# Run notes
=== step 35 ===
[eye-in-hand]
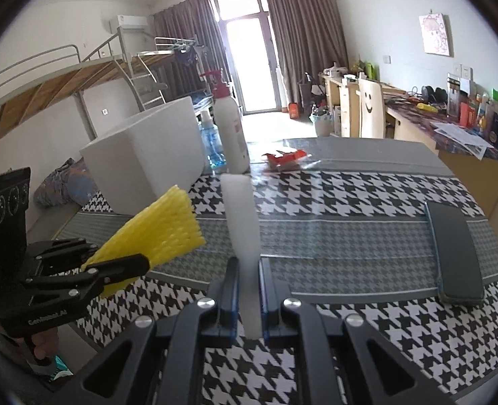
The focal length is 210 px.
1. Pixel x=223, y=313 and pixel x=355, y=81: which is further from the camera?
Pixel x=355, y=81
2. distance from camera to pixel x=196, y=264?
235 mm
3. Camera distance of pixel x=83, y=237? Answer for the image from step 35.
330 mm
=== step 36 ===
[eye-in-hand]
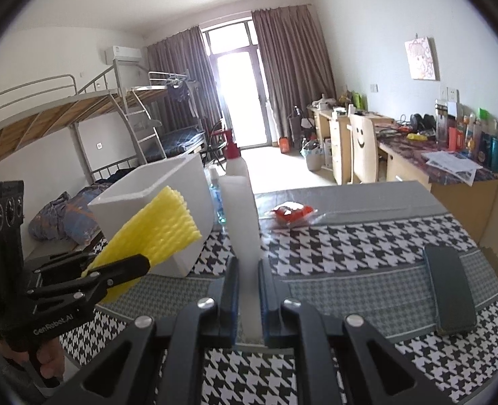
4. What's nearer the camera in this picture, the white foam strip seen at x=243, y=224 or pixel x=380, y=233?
The white foam strip seen at x=243, y=224
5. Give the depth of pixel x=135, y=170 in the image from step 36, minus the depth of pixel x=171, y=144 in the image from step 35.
89 mm
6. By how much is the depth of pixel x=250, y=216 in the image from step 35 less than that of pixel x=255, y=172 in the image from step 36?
2691 mm
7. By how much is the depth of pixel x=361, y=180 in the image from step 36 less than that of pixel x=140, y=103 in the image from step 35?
366 mm
